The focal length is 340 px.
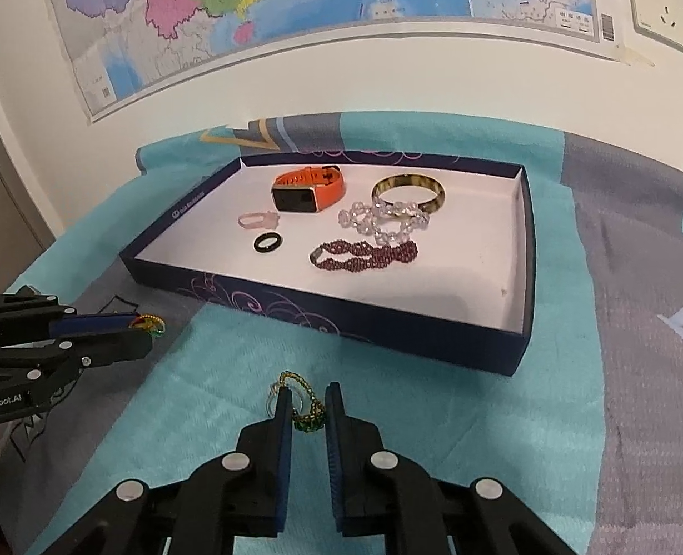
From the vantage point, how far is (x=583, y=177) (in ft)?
0.920

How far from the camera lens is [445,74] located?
306 mm

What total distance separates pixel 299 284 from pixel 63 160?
1.043 m

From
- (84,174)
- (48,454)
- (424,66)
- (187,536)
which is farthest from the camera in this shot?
(84,174)

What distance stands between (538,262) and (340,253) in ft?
0.453

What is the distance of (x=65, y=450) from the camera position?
0.460 ft

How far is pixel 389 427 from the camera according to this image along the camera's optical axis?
0.460ft

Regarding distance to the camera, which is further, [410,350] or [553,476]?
[410,350]

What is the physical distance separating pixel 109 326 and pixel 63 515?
0.398 feet

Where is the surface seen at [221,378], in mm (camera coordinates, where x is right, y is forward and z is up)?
(-66, 175, -55)

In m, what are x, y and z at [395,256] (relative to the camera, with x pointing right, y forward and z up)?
(0.036, 0.223, 0.014)

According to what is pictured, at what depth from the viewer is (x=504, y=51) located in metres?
0.260

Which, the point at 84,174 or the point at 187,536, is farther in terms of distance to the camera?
the point at 84,174

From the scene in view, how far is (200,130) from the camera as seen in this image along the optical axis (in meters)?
0.490

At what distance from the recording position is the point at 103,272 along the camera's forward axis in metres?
0.290

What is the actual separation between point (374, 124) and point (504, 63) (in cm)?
16.5

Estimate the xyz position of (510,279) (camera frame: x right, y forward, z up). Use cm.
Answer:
(10.7, 19.5, 0.1)

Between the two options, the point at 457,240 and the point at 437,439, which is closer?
the point at 437,439

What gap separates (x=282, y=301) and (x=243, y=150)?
36.0 centimetres

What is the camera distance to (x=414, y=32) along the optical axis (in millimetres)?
287

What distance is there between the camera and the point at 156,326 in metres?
0.172

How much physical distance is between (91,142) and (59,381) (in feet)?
2.646

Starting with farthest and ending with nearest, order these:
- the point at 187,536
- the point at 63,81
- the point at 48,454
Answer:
1. the point at 63,81
2. the point at 48,454
3. the point at 187,536
